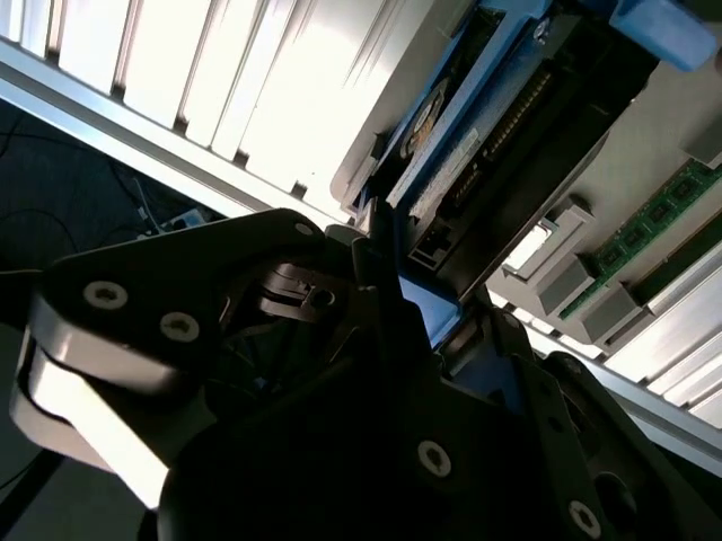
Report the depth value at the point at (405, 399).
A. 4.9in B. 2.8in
B
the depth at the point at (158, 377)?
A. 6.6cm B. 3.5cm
A
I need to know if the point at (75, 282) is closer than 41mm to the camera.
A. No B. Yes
A
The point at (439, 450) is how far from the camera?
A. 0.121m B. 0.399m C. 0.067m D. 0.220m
C
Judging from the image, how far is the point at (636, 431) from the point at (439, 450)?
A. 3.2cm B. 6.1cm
B
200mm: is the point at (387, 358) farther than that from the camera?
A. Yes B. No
B
